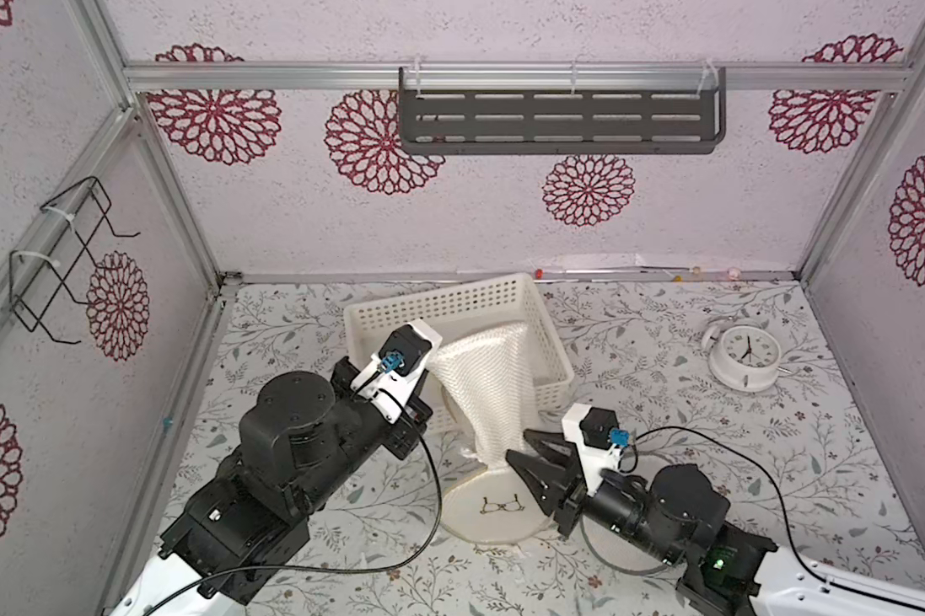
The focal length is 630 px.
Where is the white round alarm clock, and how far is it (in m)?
(744, 358), 1.058 m
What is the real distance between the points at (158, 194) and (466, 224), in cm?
54.3
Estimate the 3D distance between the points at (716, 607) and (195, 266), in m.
1.08
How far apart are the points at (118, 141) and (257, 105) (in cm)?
21.1
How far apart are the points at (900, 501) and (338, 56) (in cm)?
108.7
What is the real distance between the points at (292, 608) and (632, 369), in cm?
65.8
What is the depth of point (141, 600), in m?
0.44
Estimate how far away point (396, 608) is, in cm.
84.5
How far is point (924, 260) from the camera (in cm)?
96.2
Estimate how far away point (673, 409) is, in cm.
104.3
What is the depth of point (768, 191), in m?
1.15
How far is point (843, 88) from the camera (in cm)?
100.1
